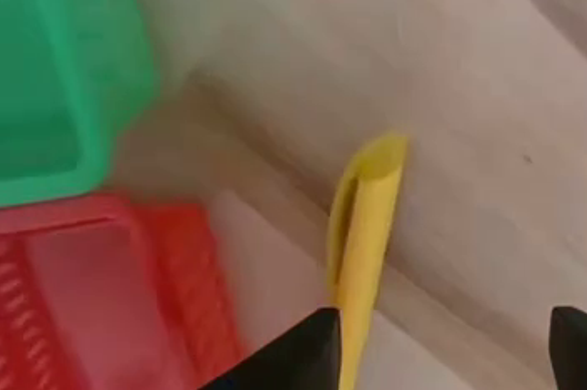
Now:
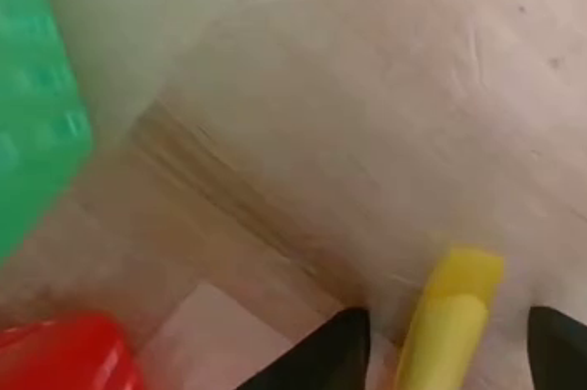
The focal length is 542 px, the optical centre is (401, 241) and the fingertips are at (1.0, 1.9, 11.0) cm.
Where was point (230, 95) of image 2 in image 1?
[247, 62]
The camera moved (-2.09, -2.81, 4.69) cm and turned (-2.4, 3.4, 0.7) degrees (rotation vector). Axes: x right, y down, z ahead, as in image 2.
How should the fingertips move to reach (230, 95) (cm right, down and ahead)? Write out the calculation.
Same point in image 1: (247, 62)
Lens distortion: small
Without the rotation = (247, 62) rotated by (2.4, -3.4, -0.7) degrees = (207, 35)
Disparity in y = 35 − 95 = -60 px
Pixels from centre = 35 − 241 = -206 px
Depth = (focal length × move down − pixels from centre × move ahead) ÷ disparity = (542 × (-2.81) − (-206) × 4.69) ÷ (-60) = (-1523.02 − (-966.14)) ÷ (-60) = -556.88 ÷ (-60) = 9.3 cm
Right of the camera = (x − centre x) × depth ÷ focal length = (230 − 401) × 9.3 ÷ 542 = -2.9 cm
Down from the camera = (y − centre y) × depth ÷ focal length = (95 − 241) × 9.3 ÷ 542 = -2.5 cm
From the fingertips = (right, down, depth) − fingertips = (-2.9, -2.5, 9.3) − (1.0, 1.9, 11.0) = (-3.9, -4.4, -1.7) cm
If I closed now, would that point be between the fingertips? no
